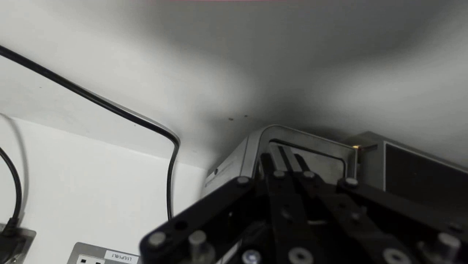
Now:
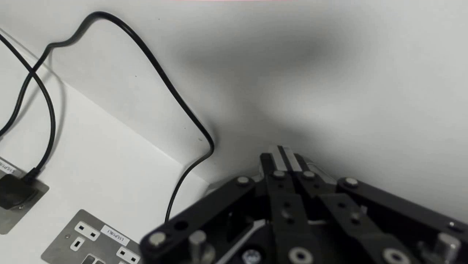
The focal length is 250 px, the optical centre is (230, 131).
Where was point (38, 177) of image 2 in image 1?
[20, 225]
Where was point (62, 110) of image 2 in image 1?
[21, 149]
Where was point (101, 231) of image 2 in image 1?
[105, 257]
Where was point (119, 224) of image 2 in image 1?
[120, 245]
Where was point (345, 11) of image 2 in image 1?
out of view
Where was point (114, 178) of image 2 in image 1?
[100, 199]
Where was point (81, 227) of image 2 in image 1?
[83, 260]
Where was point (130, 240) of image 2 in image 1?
[139, 257]
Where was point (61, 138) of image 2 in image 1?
[31, 179]
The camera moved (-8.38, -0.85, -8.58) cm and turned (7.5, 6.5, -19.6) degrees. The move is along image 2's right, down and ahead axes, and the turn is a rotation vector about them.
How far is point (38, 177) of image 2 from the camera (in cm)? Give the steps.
Same point in image 1: (20, 225)
Lens distortion: small
Without the rotation = (20, 225) rotated by (-7.5, -6.5, 19.6) degrees = (-74, 182)
Parallax in x = -74 − 38 = -112 px
Pixels from centre = -74 − 230 = -304 px
Depth = (focal length × move right − pixels from centre × move ahead) / parallax = (250 × (-8.38) − (-304) × (-8.58)) / (-112) = (-2095 − 2608.32) / (-112) = -4703.32 / (-112) = 42.0 cm
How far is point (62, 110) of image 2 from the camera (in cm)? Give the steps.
Same point in image 1: (21, 149)
Lens distortion: small
Without the rotation = (21, 149) rotated by (-7.5, -6.5, 19.6) degrees = (-31, 101)
Parallax in x = -31 − 62 = -93 px
Pixels from centre = -31 − 230 = -261 px
Depth = (focal length × move right − pixels from centre × move ahead) / parallax = (250 × (-8.38) − (-261) × (-8.58)) / (-93) = (-2095 − 2239.38) / (-93) = -4334.38 / (-93) = 46.6 cm
